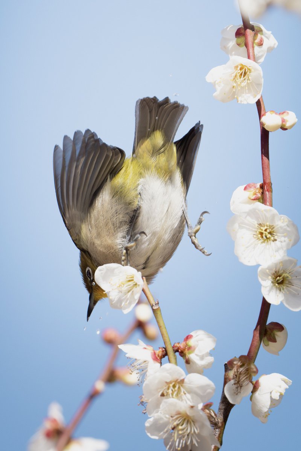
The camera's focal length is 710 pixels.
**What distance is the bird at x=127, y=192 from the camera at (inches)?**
12.6 inches

